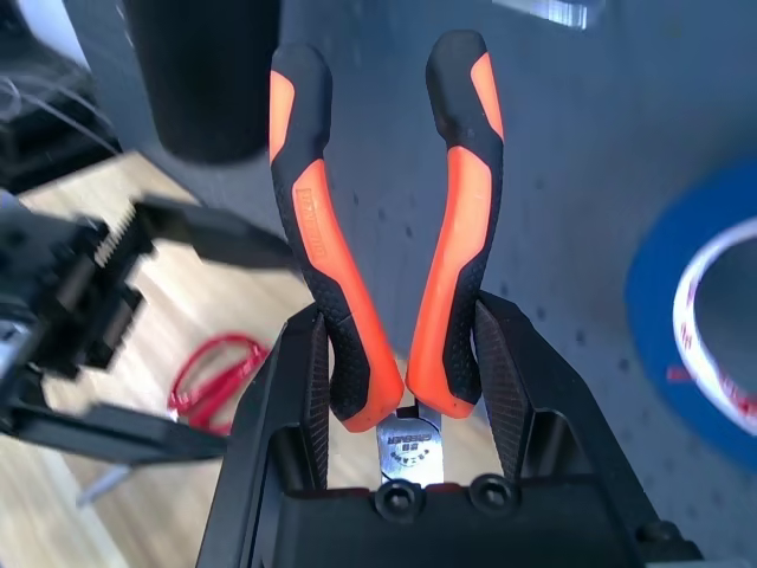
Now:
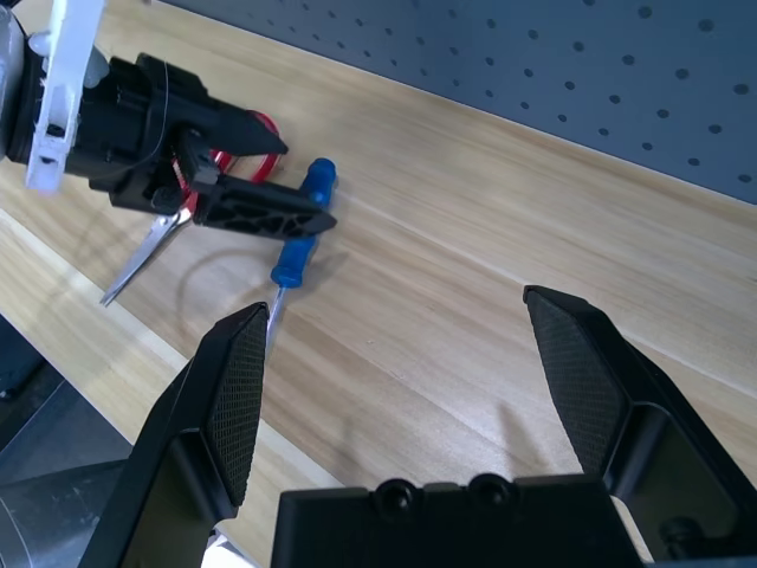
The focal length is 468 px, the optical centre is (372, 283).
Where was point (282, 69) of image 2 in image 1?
[283, 300]
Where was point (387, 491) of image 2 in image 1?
on the gripper
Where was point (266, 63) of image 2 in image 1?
[271, 290]
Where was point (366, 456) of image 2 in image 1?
out of view
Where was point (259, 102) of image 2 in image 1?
[257, 326]
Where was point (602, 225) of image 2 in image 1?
hidden
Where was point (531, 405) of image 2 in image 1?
out of view
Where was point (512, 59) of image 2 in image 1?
hidden
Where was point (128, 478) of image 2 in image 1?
on the gripper
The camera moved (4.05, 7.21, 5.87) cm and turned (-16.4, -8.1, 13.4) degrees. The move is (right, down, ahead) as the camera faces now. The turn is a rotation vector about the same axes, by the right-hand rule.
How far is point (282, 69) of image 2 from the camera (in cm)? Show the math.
Match in image 1: (283, 300)
Lens distortion: small
Corrected for the turn = (283, 300) rotated by (16.4, 8.1, -13.4) degrees = (339, 178)
Parallax in y = 178 − 69 = 109 px
Pixels from centre = 178 − 283 = -105 px
Depth = (focal length × move down − pixels from centre × move ahead) ÷ parallax = (468 × 7.21 − (-105) × 5.87) ÷ 109 = (3374.28 − (-616.35)) ÷ 109 = 3990.63 ÷ 109 = 36.6 cm
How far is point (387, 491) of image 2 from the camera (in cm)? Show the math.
Match in image 1: it moves with the camera, so can't triangulate
Estimated depth ≈ 6.5 cm
